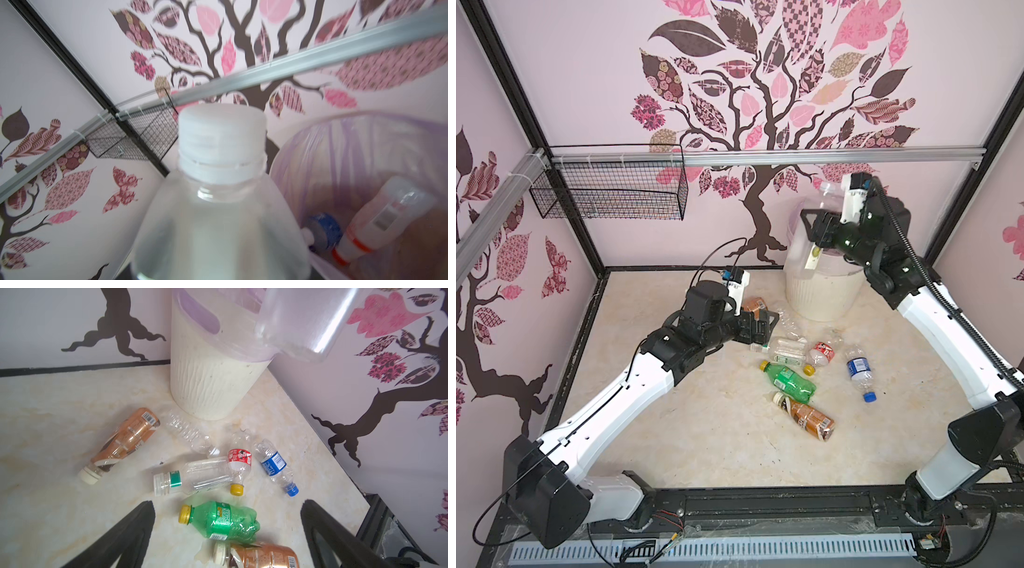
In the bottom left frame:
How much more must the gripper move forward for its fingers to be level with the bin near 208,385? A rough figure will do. Moving straight along its axis, the tool tip reaches the level of the bin near 208,385 after 28 cm.
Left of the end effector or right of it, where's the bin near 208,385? With the gripper as reference, the bin near 208,385 sits to the left.
